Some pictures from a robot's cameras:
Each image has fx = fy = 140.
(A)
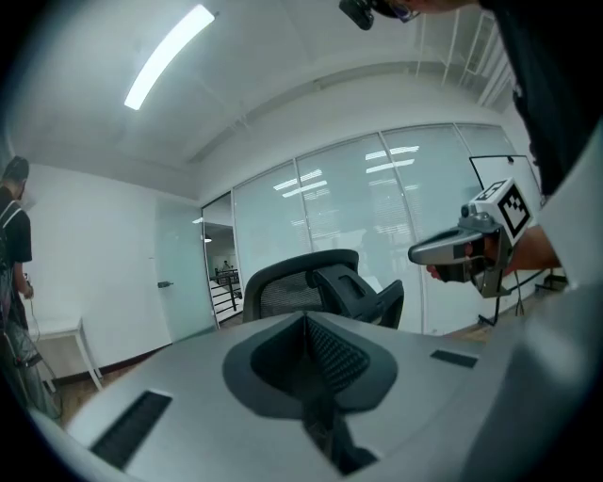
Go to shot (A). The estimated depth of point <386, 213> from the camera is 1.28 m.
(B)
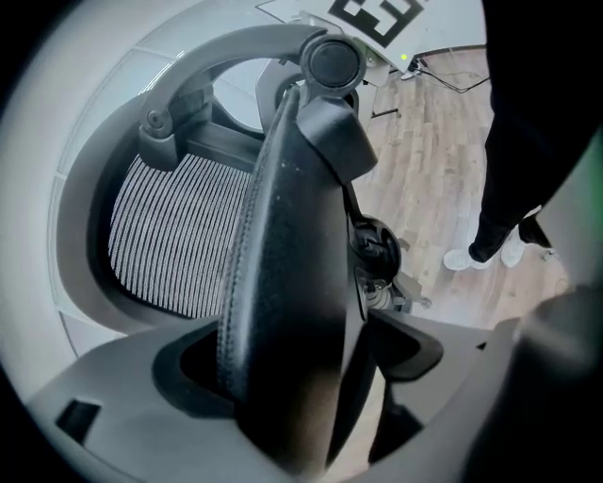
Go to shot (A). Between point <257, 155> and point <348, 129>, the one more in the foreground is point <348, 129>.
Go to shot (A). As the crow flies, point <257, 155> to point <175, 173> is 1.50 m.
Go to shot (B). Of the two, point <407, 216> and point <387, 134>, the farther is point <387, 134>.
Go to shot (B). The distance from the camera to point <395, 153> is 1.03 m.
